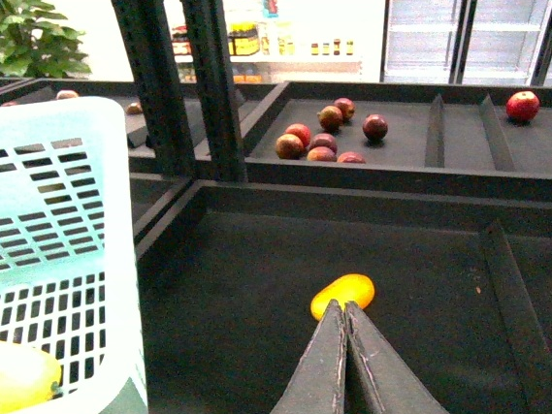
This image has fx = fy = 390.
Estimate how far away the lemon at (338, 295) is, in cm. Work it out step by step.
True span: about 11.0 cm
Endpoints: (311, 302), (374, 287)
Apparent span = sqrt((374 - 311)^2 + (302 - 287)^2) = 65 px
Distance = focal length * true span / apparent span = 390 * 11.0 / 65 = 66.0 cm
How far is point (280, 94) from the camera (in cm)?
145.6
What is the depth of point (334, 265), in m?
0.74
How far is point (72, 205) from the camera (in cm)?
40.3
